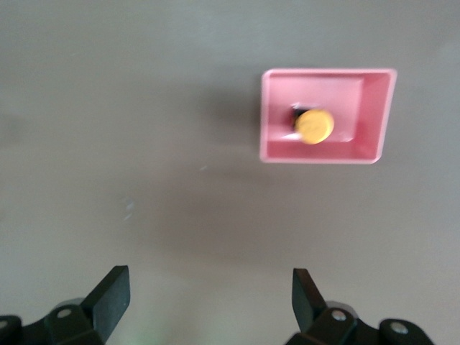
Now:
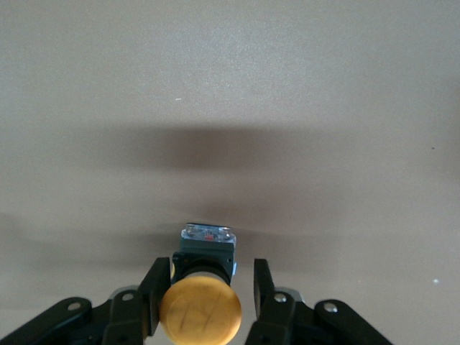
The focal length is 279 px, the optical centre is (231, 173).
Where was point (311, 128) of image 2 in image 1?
[137, 78]
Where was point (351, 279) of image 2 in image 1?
[159, 159]
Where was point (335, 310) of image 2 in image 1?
on the gripper
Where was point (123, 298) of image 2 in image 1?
on the gripper
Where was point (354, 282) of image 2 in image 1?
[161, 161]
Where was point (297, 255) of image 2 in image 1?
[132, 142]
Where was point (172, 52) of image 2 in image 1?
[71, 30]
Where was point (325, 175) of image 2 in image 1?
[144, 102]
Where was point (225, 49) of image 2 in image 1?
[95, 33]
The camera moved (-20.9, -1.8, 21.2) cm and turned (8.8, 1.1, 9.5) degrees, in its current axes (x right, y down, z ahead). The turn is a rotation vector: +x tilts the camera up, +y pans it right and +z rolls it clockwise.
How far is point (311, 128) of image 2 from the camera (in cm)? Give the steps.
In image 1: (137, 78)
Lens distortion: small
With the camera's turn undone = (137, 78) rotated by (-8.8, -1.1, -9.5) degrees = (124, 140)
Shift in x = 124 - 311 = -187 px
Pixels from centre = 124 - 231 = -107 px
Depth = (focal length × move right - pixels from centre × move ahead) / shift = (279 × (-20.9) - (-107) × 21.2) / (-187) = (-5831.1 - (-2268.4)) / (-187) = -3562.7 / (-187) = 19.1 cm
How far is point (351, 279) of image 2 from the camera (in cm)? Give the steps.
In image 1: (159, 159)
Lens distortion: small
With the camera's turn undone = (159, 159) rotated by (-8.8, -1.1, -9.5) degrees = (155, 215)
Shift in x = 155 - 351 = -196 px
Pixels from centre = 155 - 231 = -76 px
Depth = (focal length × move right - pixels from centre × move ahead) / shift = (279 × (-20.9) - (-76) × 21.2) / (-196) = (-5831.1 - (-1611.2)) / (-196) = -4219.9 / (-196) = 21.5 cm
